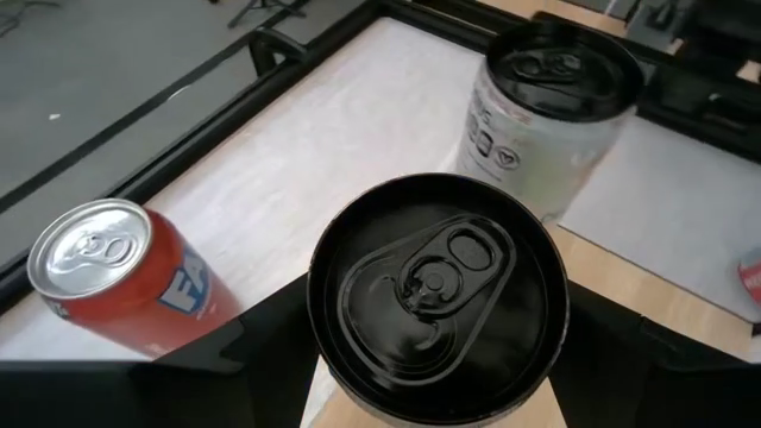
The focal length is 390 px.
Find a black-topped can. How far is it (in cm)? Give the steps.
Location: (559, 87)
Endpoints: (478, 73), (609, 148)
Size in pixels = sqrt((609 - 478)^2 + (148 - 73)^2) = 151 px
True size ≈ 5.3 cm
Depth = focal length * true size / size in pixels = 390 * 5.3 / 151 = 13.7 cm
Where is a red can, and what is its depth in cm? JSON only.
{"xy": [120, 277], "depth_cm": 17.5}
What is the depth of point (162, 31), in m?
2.034
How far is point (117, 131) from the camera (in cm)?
162.1
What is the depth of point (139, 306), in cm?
18.5
